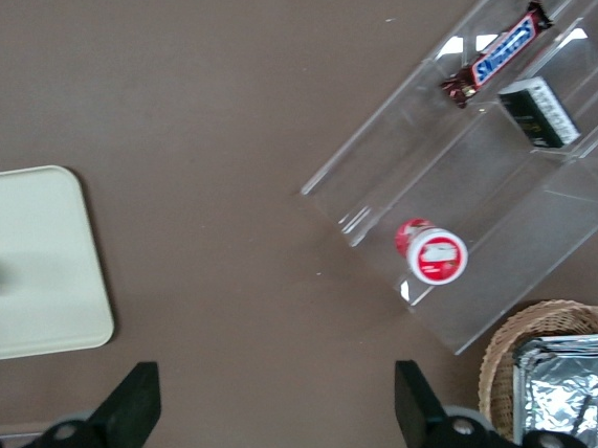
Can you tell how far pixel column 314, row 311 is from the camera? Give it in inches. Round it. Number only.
23
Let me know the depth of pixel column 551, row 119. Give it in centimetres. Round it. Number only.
39
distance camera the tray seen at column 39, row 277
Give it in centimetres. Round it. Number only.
58
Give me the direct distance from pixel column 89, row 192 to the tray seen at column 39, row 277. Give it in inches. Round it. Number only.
6
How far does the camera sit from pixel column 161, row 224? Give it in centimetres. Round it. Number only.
56
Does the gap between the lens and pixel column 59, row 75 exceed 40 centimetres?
yes
